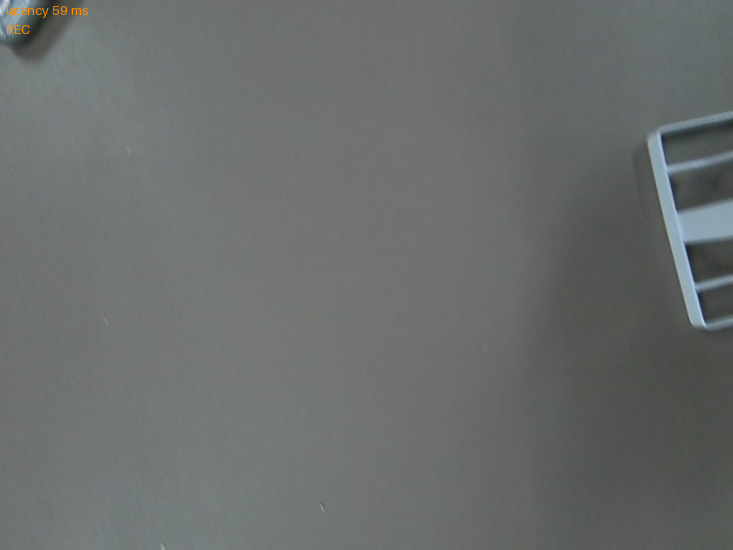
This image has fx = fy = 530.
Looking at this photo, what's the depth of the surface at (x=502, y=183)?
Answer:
36.2 centimeters
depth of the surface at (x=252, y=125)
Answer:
36.7 centimeters
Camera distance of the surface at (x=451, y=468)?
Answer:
35.7 centimeters
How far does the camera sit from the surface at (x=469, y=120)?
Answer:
36.4 centimeters
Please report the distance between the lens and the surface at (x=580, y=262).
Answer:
36.0 centimeters
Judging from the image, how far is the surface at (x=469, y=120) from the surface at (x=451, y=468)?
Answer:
23.5 centimeters
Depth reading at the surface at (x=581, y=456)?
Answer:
35.7 centimeters
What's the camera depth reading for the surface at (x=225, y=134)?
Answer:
36.7 centimeters
